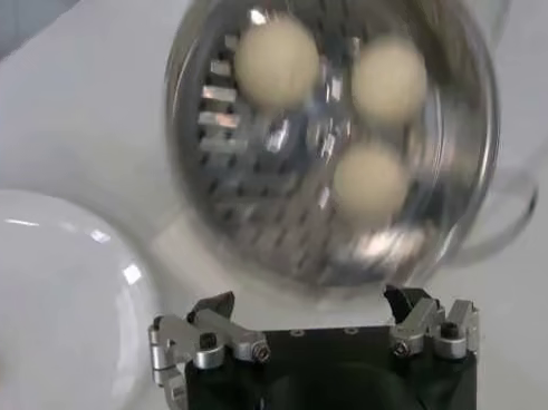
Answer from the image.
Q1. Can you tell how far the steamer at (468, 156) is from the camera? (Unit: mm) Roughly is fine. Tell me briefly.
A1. Depth: 340 millimetres.

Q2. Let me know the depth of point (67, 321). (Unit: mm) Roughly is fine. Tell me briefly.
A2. 455 millimetres.

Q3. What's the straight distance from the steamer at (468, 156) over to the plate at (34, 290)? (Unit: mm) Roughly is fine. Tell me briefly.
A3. Estimated: 497 millimetres.

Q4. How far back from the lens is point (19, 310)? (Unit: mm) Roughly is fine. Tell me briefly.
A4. 441 millimetres or so.

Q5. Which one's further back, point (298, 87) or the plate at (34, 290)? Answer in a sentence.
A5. The plate at (34, 290) is further away.

